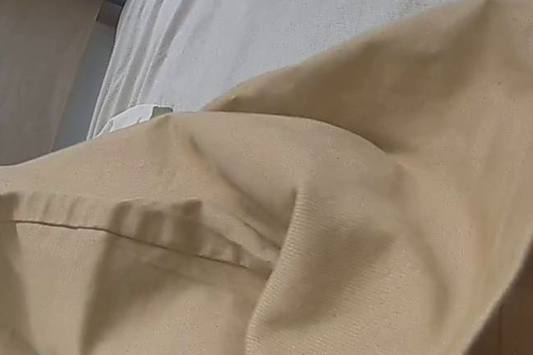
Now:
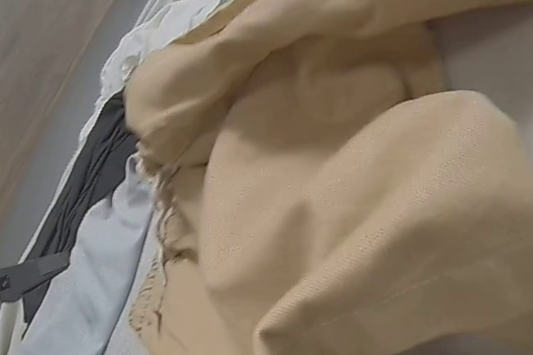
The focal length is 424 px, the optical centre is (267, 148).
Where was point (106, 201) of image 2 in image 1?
hidden
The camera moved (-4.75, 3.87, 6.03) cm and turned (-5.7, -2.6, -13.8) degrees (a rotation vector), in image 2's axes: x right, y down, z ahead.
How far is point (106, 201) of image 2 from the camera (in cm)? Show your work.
Same point in image 1: hidden, so can't triangulate
Estimated depth: about 44.8 cm
